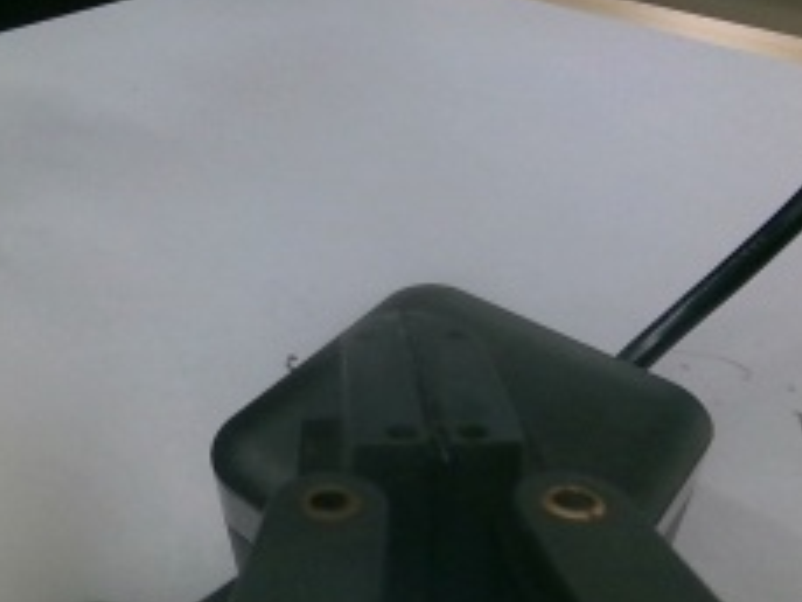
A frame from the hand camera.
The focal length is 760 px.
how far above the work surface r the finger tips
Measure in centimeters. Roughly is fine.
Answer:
6 centimetres
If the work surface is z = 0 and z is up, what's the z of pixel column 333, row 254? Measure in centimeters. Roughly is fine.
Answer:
0 centimetres
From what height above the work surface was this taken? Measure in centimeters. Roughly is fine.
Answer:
14 centimetres
